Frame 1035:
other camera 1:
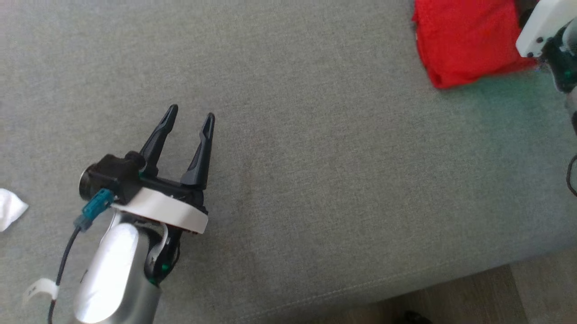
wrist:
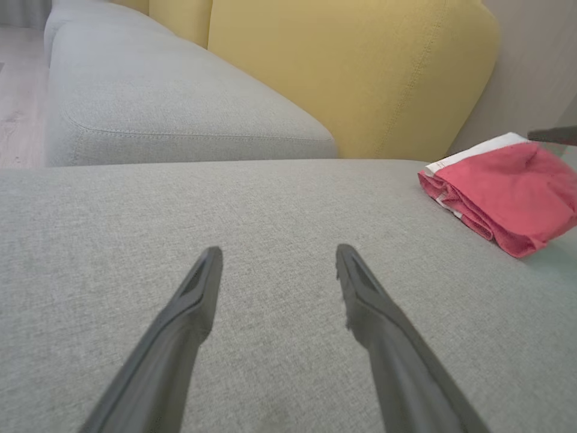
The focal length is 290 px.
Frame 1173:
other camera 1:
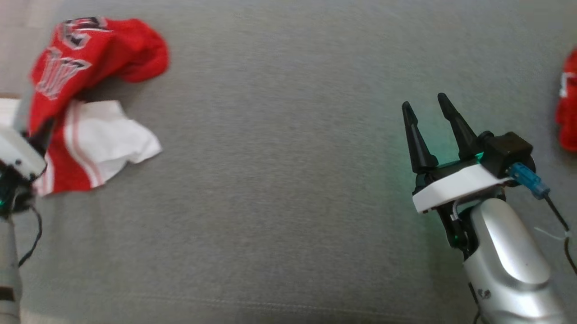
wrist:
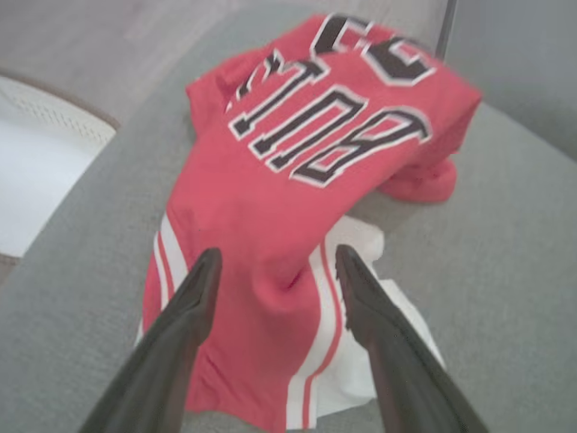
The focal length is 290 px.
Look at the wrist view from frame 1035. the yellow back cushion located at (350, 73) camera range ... 71.5 cm
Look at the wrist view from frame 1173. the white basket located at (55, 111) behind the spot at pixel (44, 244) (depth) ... 25.1 cm
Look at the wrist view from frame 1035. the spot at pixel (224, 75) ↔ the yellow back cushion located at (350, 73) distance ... 32.7 cm
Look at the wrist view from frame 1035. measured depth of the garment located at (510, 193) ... 33.6 cm
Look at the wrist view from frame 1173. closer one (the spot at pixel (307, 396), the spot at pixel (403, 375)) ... The spot at pixel (403, 375)
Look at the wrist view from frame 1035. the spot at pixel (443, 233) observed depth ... 30.6 cm
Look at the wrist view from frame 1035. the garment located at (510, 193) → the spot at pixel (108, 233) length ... 39.9 cm
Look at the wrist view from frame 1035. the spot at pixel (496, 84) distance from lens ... 74.2 cm
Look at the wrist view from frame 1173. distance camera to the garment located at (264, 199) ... 13.2 cm
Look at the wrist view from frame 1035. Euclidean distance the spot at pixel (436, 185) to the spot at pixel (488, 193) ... 5.9 cm
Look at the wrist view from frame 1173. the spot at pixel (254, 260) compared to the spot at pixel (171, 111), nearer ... The spot at pixel (254, 260)
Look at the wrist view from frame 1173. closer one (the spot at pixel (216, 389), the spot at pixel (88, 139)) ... The spot at pixel (216, 389)
